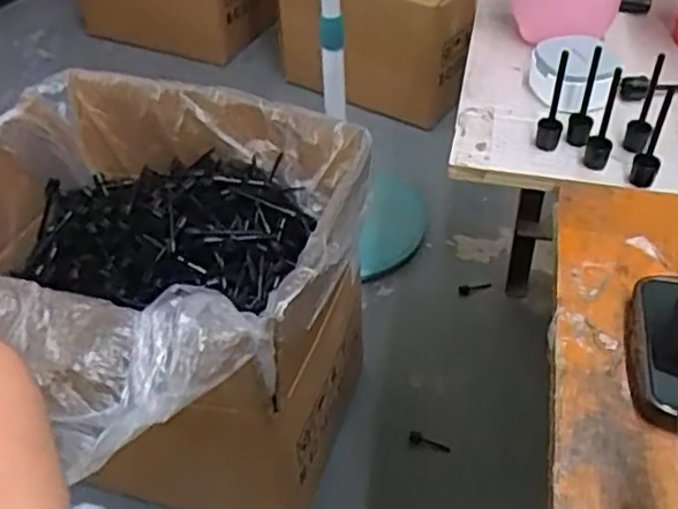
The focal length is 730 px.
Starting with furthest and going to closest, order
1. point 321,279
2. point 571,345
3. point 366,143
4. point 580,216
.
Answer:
point 366,143
point 321,279
point 580,216
point 571,345

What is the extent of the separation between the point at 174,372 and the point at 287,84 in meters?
1.321

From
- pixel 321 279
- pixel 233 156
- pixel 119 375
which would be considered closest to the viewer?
pixel 119 375

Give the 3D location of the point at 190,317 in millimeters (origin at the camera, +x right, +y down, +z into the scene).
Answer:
(-128, 55, 666)

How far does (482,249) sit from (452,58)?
421 mm

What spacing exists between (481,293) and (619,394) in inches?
39.11

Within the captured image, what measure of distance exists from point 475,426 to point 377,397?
0.161m

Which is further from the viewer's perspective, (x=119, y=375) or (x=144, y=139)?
(x=144, y=139)

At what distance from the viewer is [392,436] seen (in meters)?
1.155

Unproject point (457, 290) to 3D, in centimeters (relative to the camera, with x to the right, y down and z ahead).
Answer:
(21.3, 6.5, 130.3)

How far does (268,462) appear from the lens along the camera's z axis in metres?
0.875

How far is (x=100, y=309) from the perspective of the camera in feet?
2.280

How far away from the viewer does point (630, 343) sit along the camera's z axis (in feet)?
1.022

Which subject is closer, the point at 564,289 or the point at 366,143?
the point at 564,289

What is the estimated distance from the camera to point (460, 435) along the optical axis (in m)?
1.116

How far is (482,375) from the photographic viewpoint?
1.142m

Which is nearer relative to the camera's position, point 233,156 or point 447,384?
point 233,156

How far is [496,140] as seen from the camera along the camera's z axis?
0.439 metres

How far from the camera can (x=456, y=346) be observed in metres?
1.208

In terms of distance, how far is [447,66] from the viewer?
1.529 meters

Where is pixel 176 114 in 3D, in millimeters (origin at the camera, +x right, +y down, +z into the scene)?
(-213, -186, 1001)

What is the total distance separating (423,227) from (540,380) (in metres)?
0.379

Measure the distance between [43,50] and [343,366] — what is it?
1.405 meters
